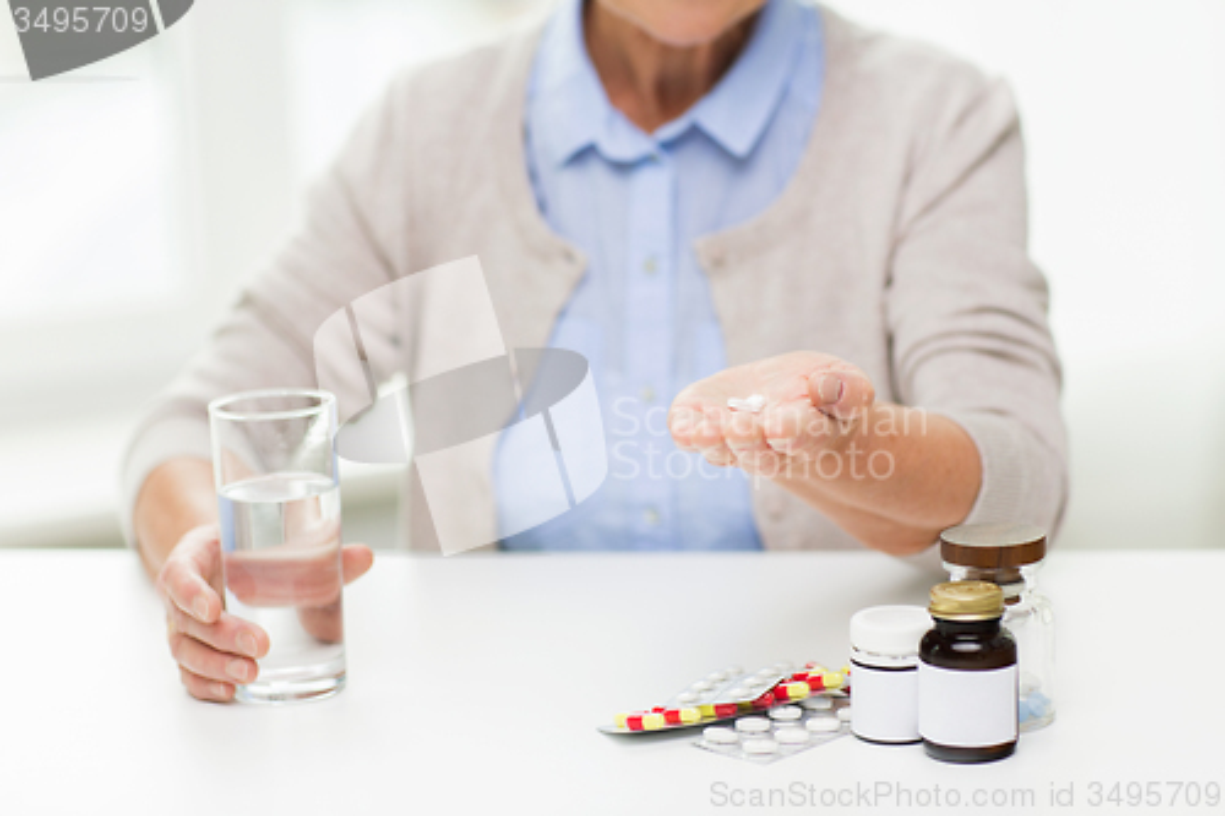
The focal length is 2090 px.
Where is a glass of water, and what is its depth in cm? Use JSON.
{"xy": [282, 535], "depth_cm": 96.1}
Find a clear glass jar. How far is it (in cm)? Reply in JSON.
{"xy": [1020, 604], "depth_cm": 91.8}
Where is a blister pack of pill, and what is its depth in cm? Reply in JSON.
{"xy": [728, 697], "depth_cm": 93.3}
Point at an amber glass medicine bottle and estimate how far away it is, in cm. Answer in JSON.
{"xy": [968, 675], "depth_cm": 86.3}
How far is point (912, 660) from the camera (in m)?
0.89
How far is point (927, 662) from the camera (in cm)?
87.3
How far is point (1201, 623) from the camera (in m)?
1.05
